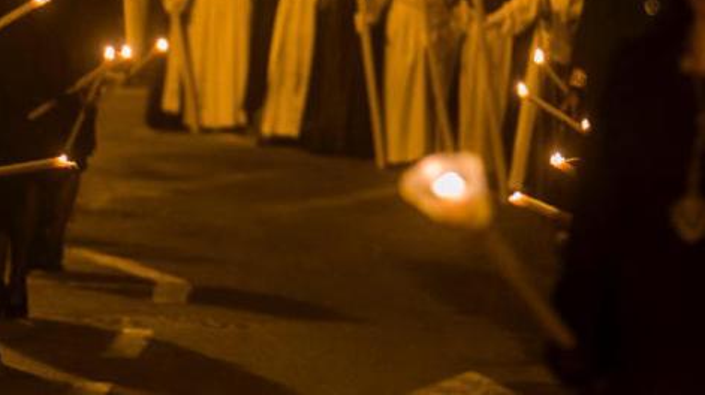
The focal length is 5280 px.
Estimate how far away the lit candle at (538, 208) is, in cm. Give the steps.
Endpoints: (508, 195), (570, 219)
Physical size: about 18.8 cm
Size in the image = sqrt((570 - 508)^2 + (219 - 195)^2) = 66 px
Depth = focal length * physical size / size in the image = 5280 * 18.8 / 66 = 1504.0 cm
